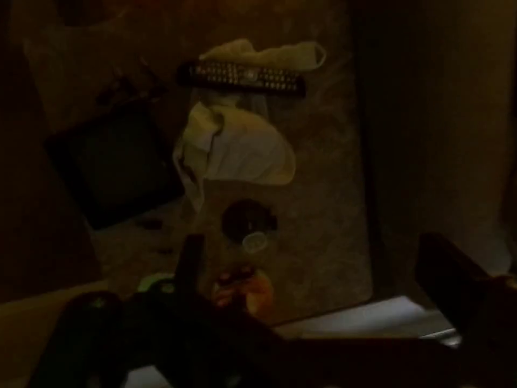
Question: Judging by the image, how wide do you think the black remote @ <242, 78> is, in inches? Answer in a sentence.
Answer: The estimated width of the black remote @ <242, 78> is 1.7 in.

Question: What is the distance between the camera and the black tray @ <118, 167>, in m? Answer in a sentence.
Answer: From the lens, the black tray @ <118, 167> is about 0.692 m away.

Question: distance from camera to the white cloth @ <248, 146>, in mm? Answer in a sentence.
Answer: The camera sees the white cloth @ <248, 146> at a depth of 652 mm.

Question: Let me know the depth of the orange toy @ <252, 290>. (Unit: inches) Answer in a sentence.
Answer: The range from the camera to the orange toy @ <252, 290> is 29.4 in.

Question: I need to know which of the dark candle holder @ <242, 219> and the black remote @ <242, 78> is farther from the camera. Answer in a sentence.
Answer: Seen from the camera, of the dark candle holder @ <242, 219> and the black remote @ <242, 78> the further one is the dark candle holder.

